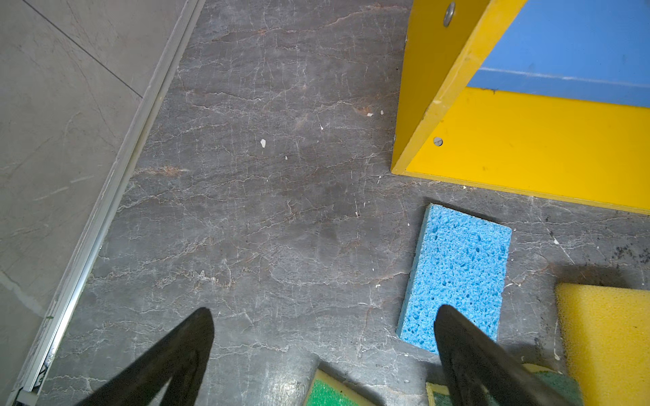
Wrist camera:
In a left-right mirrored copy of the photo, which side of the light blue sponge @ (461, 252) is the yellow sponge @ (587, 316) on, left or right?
left

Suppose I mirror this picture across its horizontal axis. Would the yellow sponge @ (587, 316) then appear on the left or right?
right

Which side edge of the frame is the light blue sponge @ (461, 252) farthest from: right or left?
left

